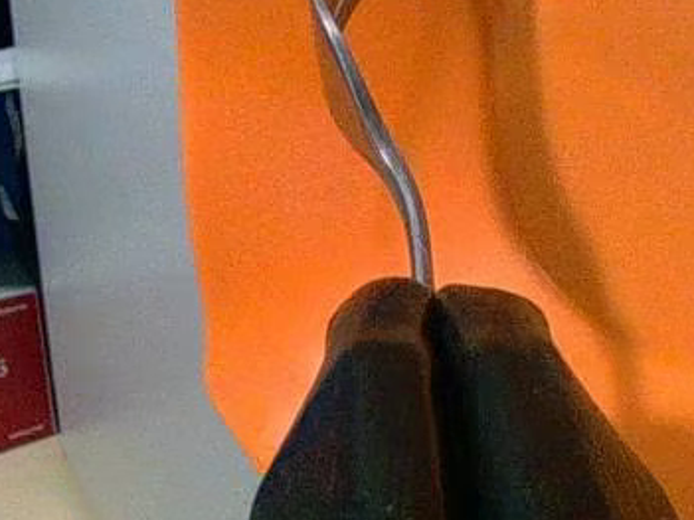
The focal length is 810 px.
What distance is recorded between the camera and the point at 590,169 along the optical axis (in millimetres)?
151

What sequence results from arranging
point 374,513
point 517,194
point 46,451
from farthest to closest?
point 46,451 > point 517,194 > point 374,513

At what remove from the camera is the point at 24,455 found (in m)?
0.720

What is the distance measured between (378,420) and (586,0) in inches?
4.16

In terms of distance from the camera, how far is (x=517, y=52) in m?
0.159

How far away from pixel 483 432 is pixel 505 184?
10.7cm

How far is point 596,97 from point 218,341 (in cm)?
9.4

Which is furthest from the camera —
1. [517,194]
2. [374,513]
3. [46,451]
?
[46,451]

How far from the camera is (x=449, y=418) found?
0.241 feet

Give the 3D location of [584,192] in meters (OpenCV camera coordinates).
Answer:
(0.046, -0.013, 0.154)

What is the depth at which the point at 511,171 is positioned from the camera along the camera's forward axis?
166mm

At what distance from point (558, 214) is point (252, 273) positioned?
0.066 meters

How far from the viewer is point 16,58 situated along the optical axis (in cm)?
54.5

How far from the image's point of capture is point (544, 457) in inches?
2.52

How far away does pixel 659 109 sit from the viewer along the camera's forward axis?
136 millimetres

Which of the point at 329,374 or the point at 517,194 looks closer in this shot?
the point at 329,374

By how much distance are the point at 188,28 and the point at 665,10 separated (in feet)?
0.281

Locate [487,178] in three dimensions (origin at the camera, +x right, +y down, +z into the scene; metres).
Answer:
(0.030, -0.017, 0.170)

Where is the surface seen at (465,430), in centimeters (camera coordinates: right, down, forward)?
(1.0, 1.5, 7.0)

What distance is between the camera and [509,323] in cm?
8.2

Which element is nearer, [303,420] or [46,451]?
[303,420]

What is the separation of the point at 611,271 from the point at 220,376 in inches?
3.36
